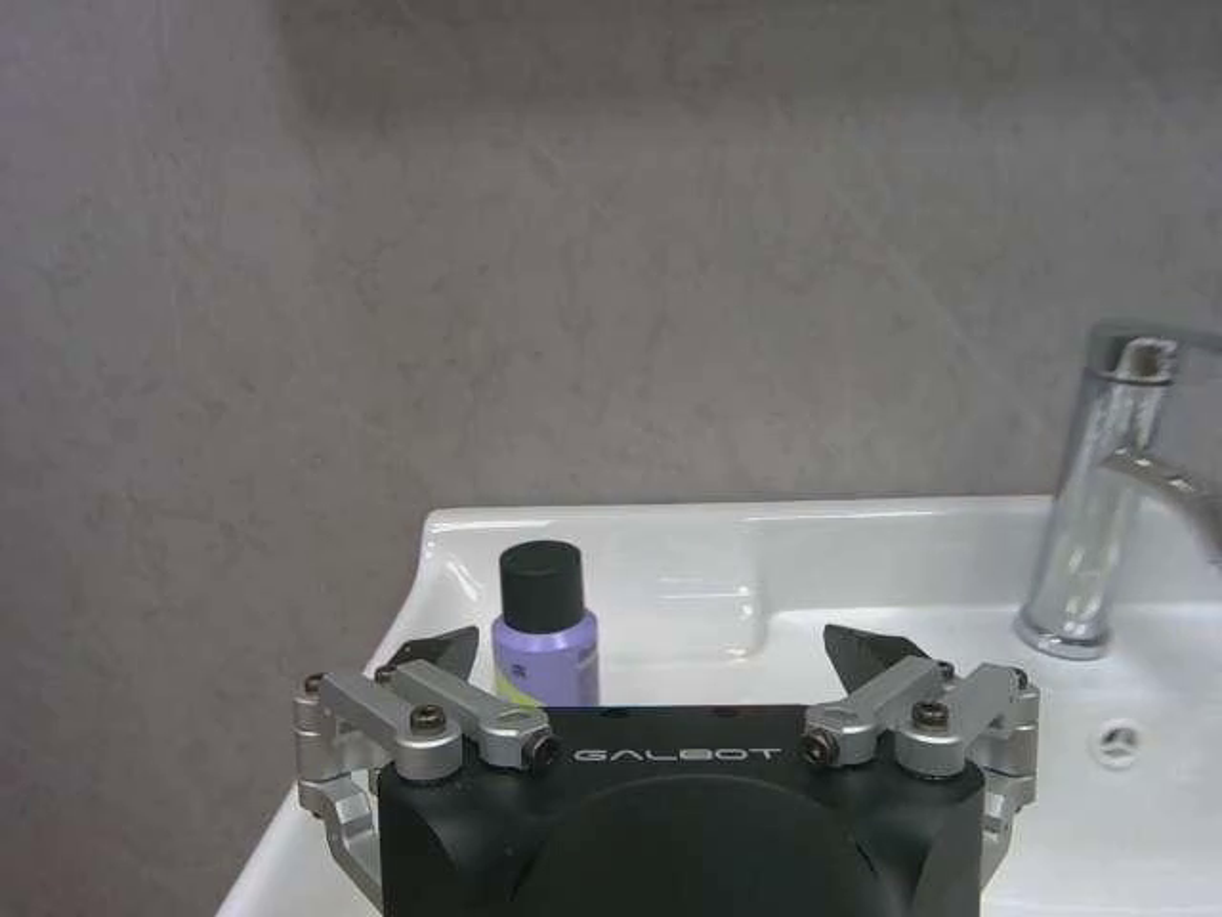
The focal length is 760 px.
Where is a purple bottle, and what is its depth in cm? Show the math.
Location: (545, 631)
Opposite edges: (493, 623), (596, 623)
Apparent size = 596 - 493 = 103 px
Actual size ≈ 4.3 cm
Distance from the camera = focal length · actual size / apparent size = 760 · 4.3 / 103 = 31.7 cm
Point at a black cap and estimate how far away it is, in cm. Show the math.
Location: (541, 572)
Opposite edges: (503, 589), (581, 584)
Apparent size = √((581 - 503)² + (589 - 584)²) = 78 px
Actual size ≈ 3.1 cm
Distance from the camera = focal length · actual size / apparent size = 760 · 3.1 / 78 = 30.2 cm
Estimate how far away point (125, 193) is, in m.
0.45
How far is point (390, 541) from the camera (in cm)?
51.6
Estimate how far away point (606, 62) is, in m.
0.42
